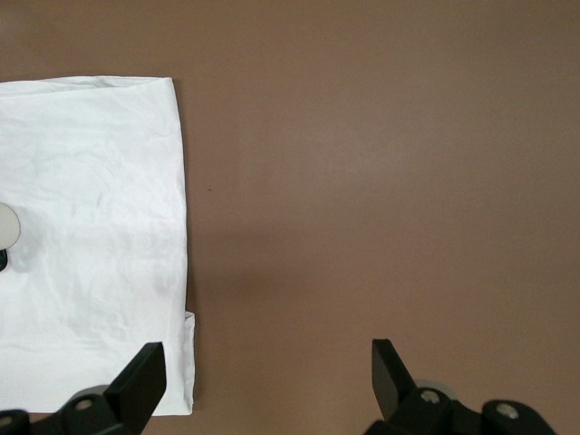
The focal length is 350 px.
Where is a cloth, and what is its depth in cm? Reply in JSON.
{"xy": [91, 236], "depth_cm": 61.6}
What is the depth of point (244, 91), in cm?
59.4
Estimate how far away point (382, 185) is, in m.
0.601
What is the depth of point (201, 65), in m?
0.592
